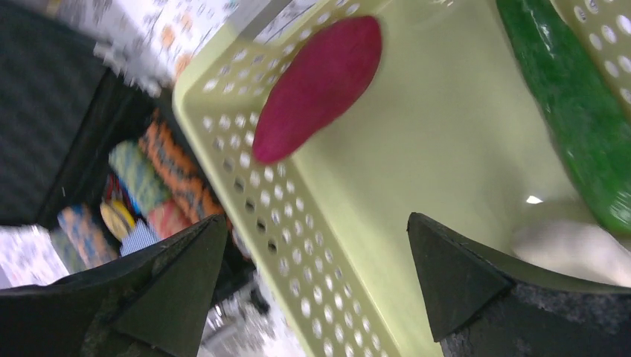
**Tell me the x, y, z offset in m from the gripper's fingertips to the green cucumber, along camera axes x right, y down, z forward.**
(0.130, -0.057, 0.009)

